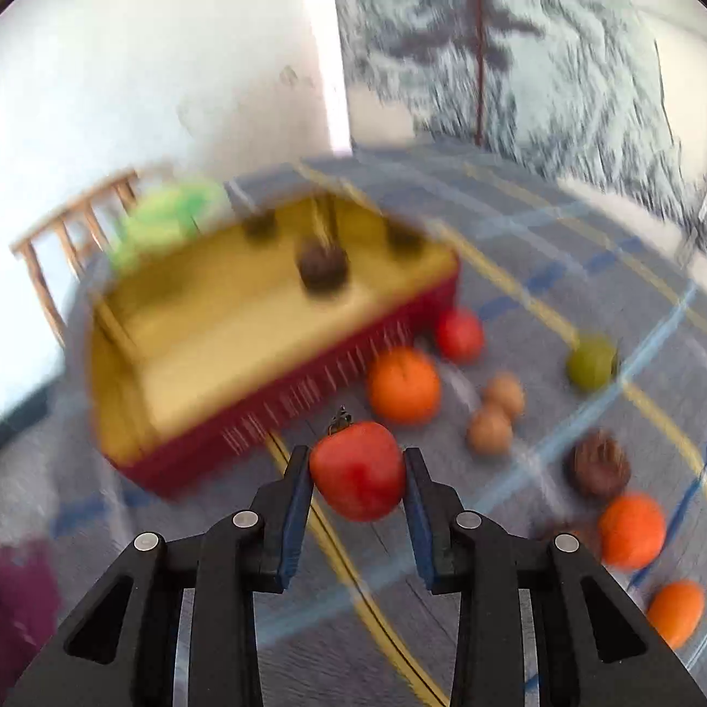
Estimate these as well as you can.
Nudge the dark fruit at 597,463 a little leftward in the picture: are the red fruit at 358,479 and the dark fruit at 597,463 then closer together or further apart?
Closer together
If you stood in front of the camera looking at it, would the dark fruit at 597,463 be on your right?
No
If you flipped this picture across its horizontal axis, on which side of the red fruit at 358,479 would the green fruit at 591,361 be: right or left?
Right
